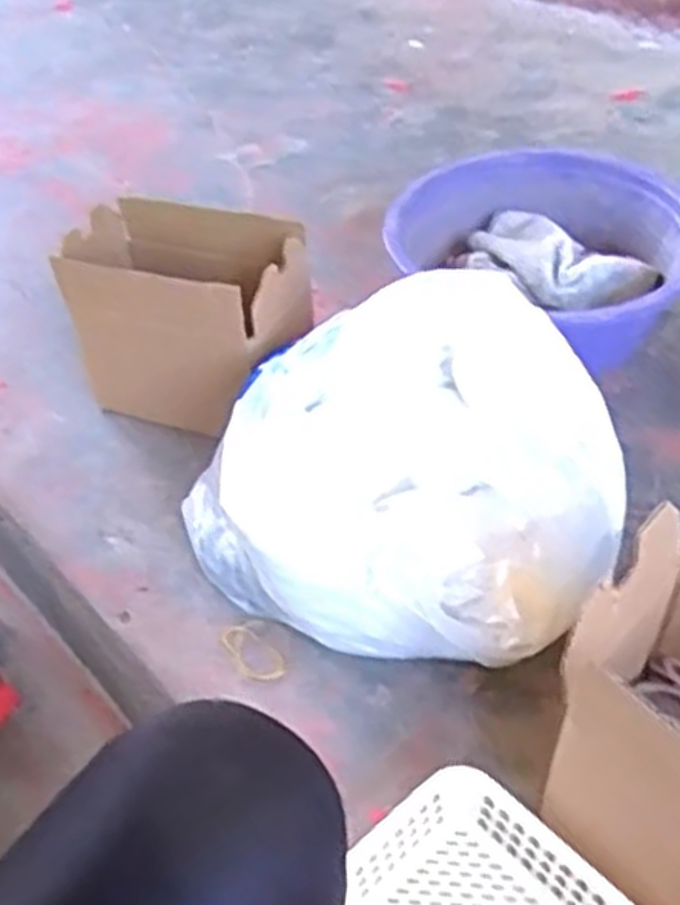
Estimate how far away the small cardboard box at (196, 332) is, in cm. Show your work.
Edges: (57, 287), (311, 287)
Physical size ≈ 23.1 cm
Size in the image = 311 - 57 = 254 px
Focal length ≈ 990 px
Depth = focal length × physical size / size in the image = 990 × 23.1 / 254 = 90.0 cm
